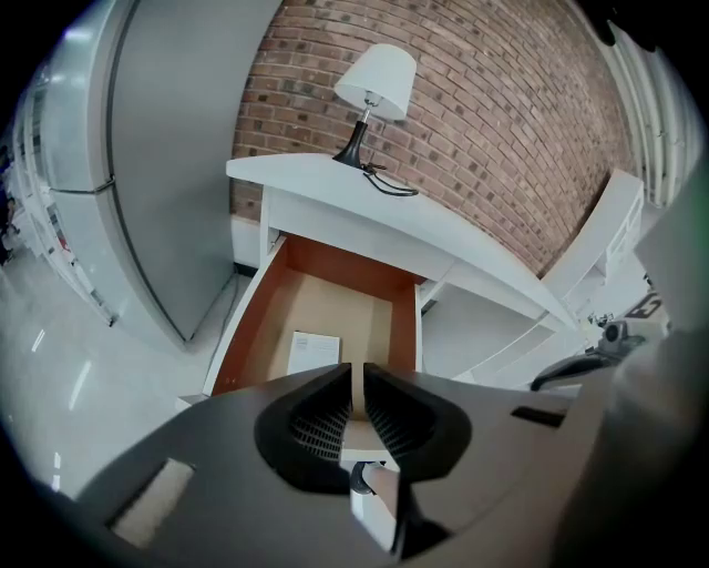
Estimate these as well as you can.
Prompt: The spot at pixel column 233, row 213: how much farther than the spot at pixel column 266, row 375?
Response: around 45.9 cm

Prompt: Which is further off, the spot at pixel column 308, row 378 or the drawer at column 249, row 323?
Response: the drawer at column 249, row 323

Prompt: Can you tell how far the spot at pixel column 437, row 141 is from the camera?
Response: around 53.4 cm

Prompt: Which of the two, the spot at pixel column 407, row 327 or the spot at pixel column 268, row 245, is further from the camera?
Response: the spot at pixel column 407, row 327

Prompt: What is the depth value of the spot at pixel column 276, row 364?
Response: around 27.2 cm

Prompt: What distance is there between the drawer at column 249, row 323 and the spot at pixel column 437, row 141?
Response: around 87.7 cm

